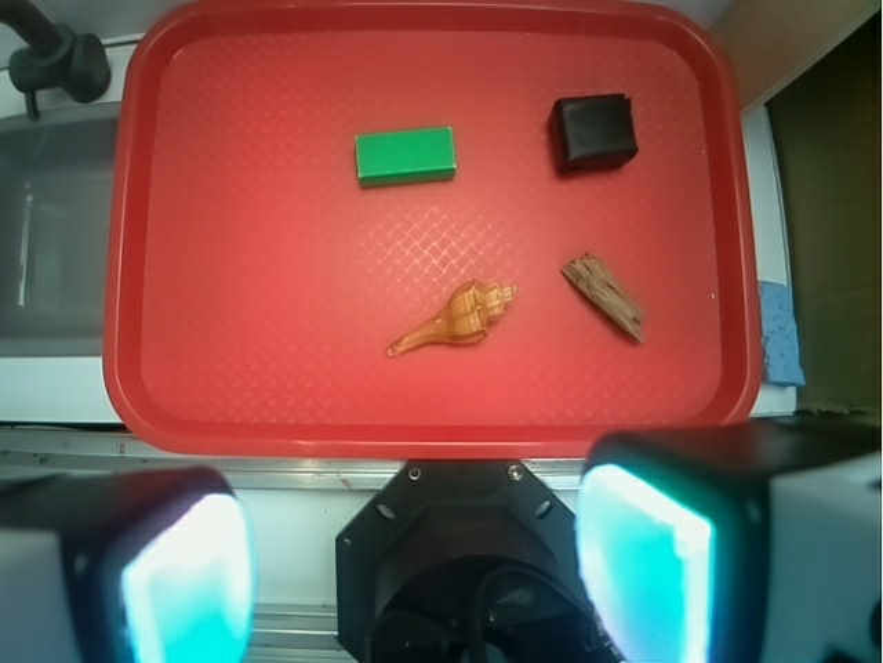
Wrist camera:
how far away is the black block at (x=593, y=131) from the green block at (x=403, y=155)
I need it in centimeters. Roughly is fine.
12 cm
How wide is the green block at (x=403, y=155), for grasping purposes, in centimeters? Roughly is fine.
3 cm
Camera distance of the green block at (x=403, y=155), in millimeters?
282 mm
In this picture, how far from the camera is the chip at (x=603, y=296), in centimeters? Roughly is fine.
28 cm
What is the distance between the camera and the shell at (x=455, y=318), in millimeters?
268 mm
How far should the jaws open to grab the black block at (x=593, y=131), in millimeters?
50 mm
